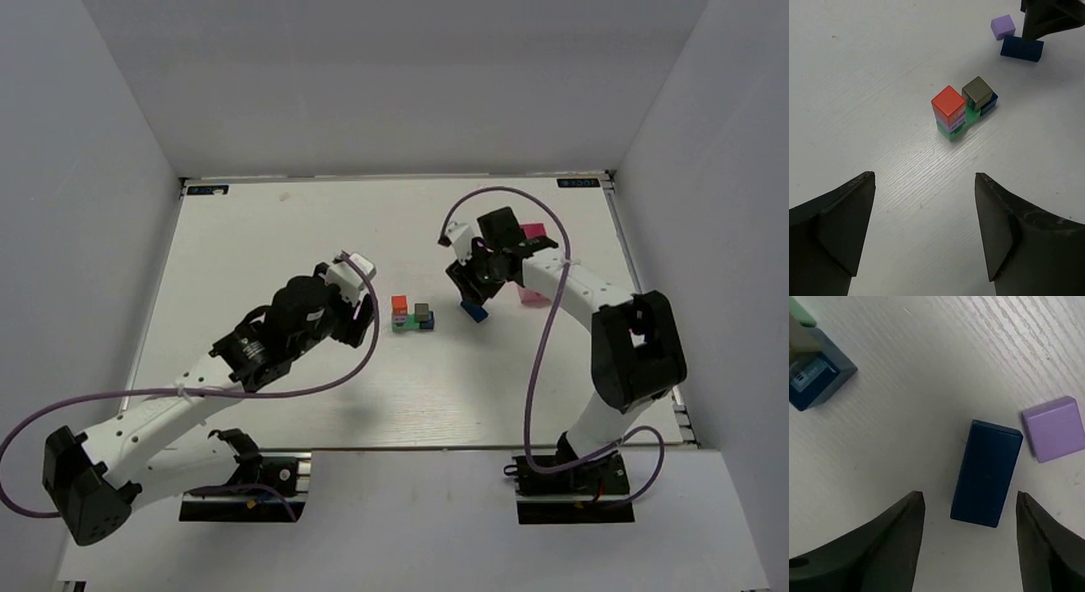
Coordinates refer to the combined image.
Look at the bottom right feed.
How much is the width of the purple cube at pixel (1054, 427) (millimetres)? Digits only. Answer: 31
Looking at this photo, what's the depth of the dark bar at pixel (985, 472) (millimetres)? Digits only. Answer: 203
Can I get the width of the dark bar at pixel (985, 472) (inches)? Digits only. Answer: 1
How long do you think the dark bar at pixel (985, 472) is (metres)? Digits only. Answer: 0.06
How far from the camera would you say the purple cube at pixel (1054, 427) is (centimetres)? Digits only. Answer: 20
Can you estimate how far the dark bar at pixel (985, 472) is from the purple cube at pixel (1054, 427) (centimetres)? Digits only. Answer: 5
